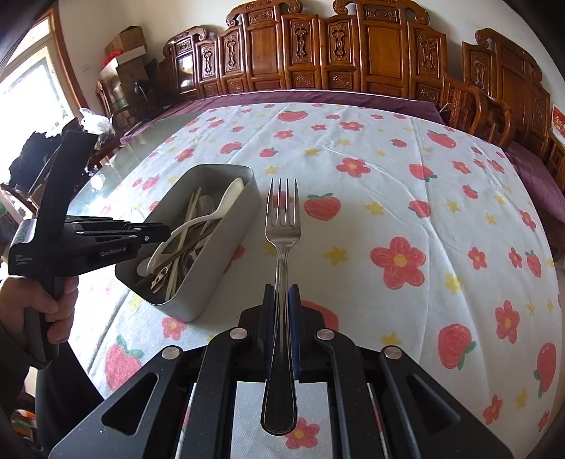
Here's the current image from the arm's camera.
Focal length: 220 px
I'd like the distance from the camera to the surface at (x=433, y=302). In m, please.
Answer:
Close to 0.183 m.
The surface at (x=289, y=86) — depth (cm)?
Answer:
It's roughly 106.9 cm from the lens.
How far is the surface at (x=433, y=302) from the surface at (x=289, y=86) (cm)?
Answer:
Around 132.1 cm.
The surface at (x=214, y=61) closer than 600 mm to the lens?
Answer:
No
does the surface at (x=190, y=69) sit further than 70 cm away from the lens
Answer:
Yes
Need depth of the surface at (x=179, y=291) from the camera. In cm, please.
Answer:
17.8 cm from the camera.
